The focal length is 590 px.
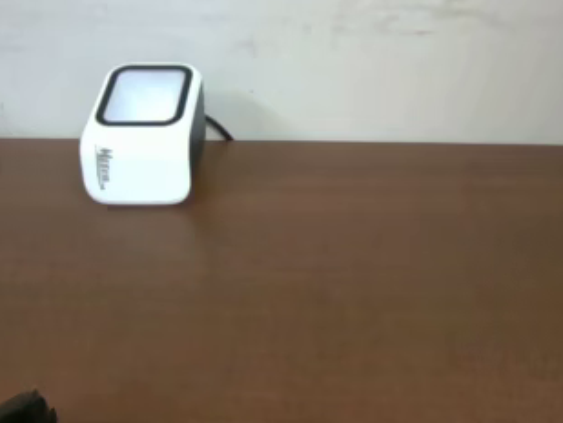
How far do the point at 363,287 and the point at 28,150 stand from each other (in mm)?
401

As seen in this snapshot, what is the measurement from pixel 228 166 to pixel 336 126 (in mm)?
123

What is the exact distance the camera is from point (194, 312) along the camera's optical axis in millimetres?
389

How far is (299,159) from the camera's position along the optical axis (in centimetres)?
58.9

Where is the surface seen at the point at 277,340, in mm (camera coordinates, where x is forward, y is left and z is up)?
(362, 1, -78)

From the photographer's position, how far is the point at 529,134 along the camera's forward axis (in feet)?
1.963

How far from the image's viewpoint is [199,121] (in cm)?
53.9

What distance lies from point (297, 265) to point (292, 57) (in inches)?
9.68

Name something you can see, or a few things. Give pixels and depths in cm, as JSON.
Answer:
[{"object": "scanner", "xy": [146, 134], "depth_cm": 49.2}]

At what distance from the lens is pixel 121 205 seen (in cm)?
51.8

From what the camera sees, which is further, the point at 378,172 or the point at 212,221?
the point at 378,172

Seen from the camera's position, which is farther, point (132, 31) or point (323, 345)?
point (132, 31)

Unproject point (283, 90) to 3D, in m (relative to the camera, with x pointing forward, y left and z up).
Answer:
(0.603, -0.003, 0.123)

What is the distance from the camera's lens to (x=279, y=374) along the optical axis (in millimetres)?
335

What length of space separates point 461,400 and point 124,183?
0.321 meters

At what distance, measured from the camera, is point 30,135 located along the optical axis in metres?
0.660

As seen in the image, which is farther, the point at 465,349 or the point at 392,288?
the point at 392,288

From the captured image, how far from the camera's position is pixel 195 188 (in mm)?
541
